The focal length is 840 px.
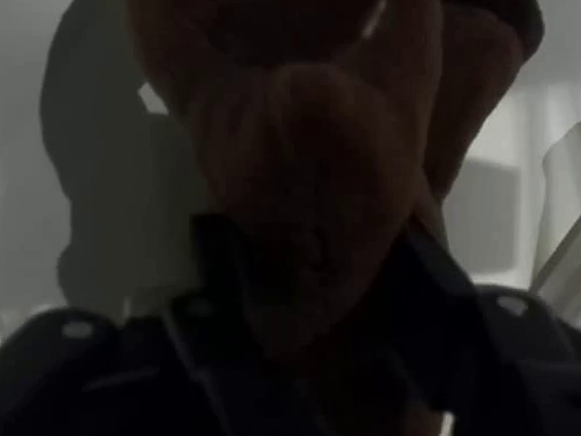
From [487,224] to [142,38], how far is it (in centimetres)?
13.5

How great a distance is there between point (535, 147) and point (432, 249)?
12.2cm

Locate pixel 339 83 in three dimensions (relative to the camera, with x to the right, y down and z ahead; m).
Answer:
(0.008, -0.023, 0.145)

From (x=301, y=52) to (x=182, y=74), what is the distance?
0.074 ft

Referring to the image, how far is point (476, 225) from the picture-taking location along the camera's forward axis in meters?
0.26

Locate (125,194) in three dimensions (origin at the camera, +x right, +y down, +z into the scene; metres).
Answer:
(-0.044, -0.006, 0.220)

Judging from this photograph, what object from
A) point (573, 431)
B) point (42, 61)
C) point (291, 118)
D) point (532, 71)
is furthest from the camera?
point (532, 71)

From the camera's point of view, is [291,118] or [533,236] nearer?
[291,118]

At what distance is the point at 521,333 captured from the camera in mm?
127

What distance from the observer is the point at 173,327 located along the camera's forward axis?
123mm

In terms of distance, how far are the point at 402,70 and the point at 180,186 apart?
3.44 inches

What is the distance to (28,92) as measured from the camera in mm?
208

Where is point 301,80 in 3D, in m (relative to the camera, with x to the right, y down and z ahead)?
(0.002, -0.023, 0.144)

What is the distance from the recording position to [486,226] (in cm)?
26.0

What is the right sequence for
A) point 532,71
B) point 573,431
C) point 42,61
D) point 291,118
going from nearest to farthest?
point 573,431 < point 291,118 < point 42,61 < point 532,71

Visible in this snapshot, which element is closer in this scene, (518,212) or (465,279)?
(465,279)

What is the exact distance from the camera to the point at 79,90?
213 millimetres

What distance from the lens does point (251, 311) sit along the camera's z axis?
15.0 centimetres

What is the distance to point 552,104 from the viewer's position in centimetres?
26.6

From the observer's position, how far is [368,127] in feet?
0.48

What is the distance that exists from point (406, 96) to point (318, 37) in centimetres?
1.9

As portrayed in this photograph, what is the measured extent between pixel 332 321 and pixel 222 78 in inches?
1.90

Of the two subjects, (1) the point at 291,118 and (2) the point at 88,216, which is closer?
(1) the point at 291,118
